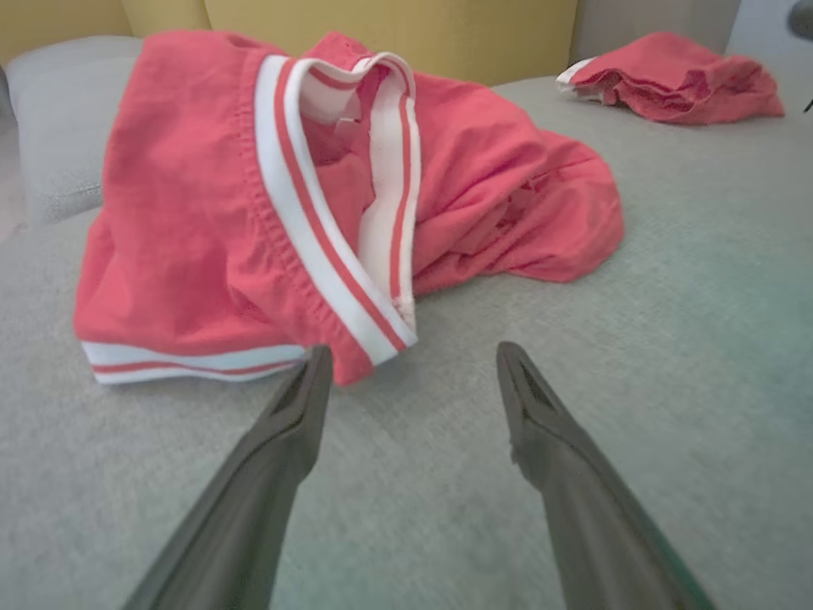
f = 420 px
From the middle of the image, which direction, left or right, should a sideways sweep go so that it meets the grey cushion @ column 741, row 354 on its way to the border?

right

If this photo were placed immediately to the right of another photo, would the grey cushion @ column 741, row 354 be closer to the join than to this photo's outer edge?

no

